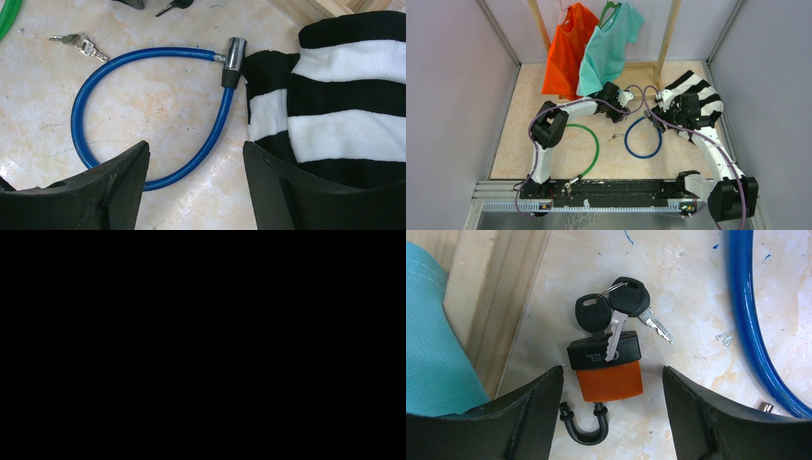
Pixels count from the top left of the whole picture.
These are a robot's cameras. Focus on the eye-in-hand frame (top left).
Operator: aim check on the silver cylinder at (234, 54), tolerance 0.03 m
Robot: no
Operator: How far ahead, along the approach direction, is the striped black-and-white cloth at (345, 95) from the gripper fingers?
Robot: roughly 9.3 cm
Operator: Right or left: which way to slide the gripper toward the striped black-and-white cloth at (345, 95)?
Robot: right
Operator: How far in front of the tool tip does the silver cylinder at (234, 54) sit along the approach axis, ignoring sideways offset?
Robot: roughly 13.7 cm
